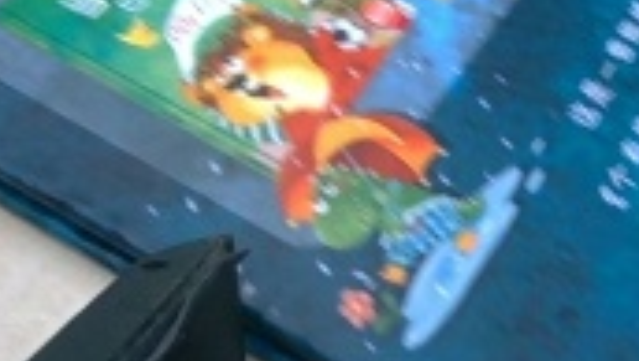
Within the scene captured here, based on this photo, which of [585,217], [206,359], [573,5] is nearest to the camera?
[206,359]

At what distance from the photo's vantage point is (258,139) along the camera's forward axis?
4.24 inches

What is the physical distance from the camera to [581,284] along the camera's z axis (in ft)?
0.314

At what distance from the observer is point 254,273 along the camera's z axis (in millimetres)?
96

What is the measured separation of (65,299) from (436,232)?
0.161 feet

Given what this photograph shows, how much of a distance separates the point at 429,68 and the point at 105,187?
1.89 inches

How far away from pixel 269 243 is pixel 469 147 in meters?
0.031

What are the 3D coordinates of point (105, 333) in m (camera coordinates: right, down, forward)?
(-0.018, 0.013, 0.074)

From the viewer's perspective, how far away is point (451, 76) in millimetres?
119

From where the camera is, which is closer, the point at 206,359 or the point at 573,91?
the point at 206,359

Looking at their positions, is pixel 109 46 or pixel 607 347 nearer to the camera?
pixel 607 347

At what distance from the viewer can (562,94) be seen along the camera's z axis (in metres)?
0.118

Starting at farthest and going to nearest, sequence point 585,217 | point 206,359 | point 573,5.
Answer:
1. point 573,5
2. point 585,217
3. point 206,359

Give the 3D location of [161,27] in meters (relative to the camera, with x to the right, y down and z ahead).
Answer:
(-0.021, -0.021, 0.121)

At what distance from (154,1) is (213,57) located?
1.5 cm

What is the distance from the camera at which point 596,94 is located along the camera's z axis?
0.389 ft

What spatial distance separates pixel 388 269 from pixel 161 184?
0.096ft

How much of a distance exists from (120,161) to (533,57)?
0.204ft

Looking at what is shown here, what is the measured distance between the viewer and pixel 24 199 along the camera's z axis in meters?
0.113

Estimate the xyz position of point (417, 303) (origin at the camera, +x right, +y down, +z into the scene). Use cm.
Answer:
(1.2, 1.4, 9.4)

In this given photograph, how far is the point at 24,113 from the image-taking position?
109 millimetres

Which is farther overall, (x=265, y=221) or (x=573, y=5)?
(x=573, y=5)

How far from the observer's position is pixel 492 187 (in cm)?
10.4
